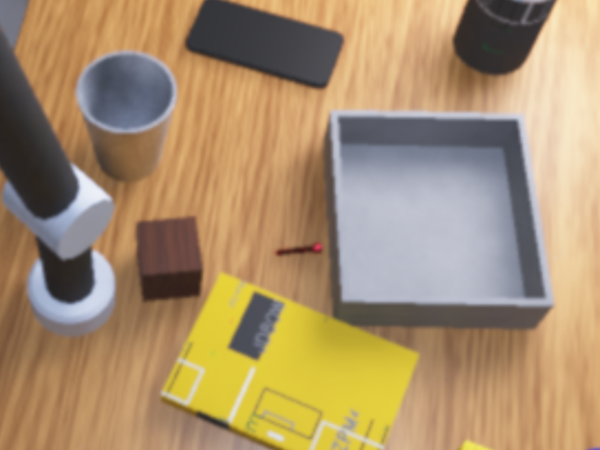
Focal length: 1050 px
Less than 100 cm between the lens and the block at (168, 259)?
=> yes
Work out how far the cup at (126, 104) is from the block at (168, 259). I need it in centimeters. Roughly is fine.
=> The distance is about 17 cm.
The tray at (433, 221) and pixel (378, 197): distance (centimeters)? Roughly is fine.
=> Just about 5 cm.
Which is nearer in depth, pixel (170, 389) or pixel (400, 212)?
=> Pixel (170, 389) is in front.
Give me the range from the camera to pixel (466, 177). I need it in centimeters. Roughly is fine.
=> I'd estimate 97 cm.
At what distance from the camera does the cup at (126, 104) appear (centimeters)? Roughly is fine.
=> Estimated at 93 cm.
